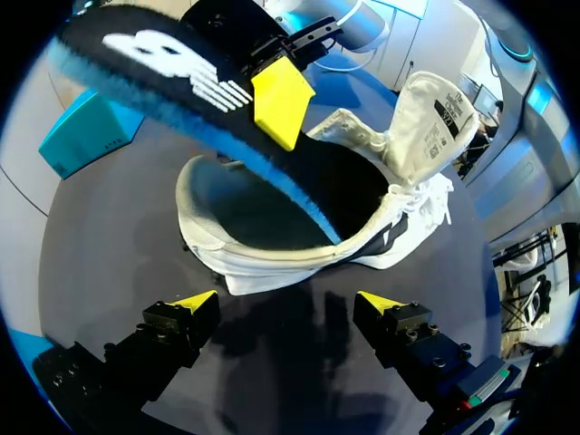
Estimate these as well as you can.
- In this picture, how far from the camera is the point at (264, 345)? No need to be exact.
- about 6 in
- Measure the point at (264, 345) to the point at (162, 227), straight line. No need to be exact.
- about 7 in
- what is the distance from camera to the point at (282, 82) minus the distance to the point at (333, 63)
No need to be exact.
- about -15 in
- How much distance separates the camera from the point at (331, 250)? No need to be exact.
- about 4 in
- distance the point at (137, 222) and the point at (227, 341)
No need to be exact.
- about 7 in
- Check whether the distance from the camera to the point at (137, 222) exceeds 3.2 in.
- yes
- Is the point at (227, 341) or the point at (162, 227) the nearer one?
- the point at (227, 341)
